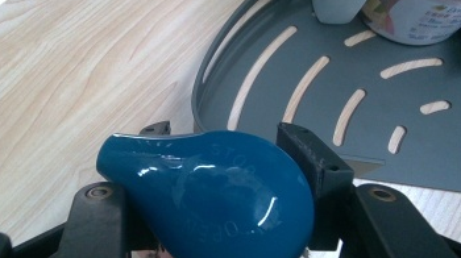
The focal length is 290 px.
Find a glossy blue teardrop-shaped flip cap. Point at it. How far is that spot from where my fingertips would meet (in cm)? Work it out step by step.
Where the fingertips would meet: pixel (222, 156), depth ≈ 11.4 cm
Glossy blue teardrop-shaped flip cap: pixel (215, 186), depth ≈ 7.3 cm
Ahead = object depth − fingertip depth = 7.3 − 11.4 = -4.1 cm
Right of the fingertips ≈ -0.5 cm
Down from the fingertips ≈ 0.5 cm
Total distance = √(ahead² + right² + down²) = √((-4.1)² + (-0.5)² + 0.5²) = 4.2 cm
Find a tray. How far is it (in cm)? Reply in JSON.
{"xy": [285, 73], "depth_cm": 24.1}
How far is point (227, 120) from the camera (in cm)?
22.6
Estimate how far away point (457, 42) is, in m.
0.24
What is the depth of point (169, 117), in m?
0.23
